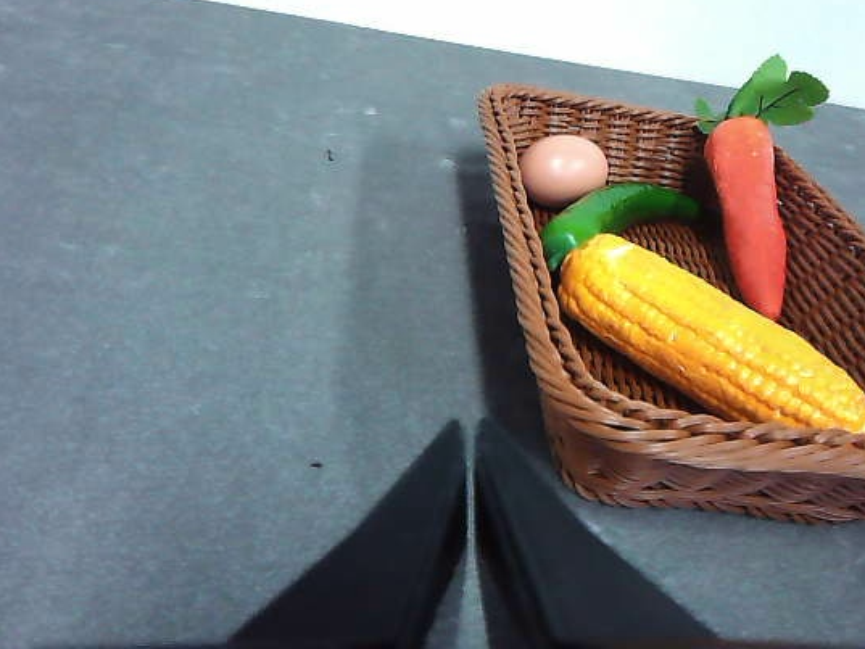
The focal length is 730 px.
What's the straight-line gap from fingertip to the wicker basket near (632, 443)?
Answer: 110mm.
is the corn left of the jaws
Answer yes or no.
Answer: No.
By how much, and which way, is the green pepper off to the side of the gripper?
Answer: 84mm right.
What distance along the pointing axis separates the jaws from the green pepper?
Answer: 290mm.
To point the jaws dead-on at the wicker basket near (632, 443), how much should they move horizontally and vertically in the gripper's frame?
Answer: 47mm right / 56mm down.
